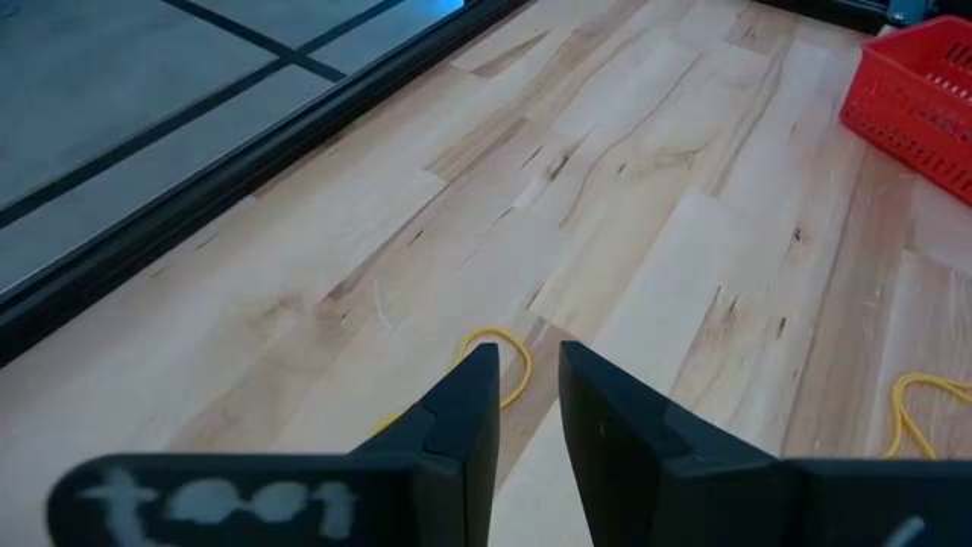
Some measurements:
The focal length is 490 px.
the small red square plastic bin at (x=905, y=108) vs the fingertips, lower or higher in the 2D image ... Higher
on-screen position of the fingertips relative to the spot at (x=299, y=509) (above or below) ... Above
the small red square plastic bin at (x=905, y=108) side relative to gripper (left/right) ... Right
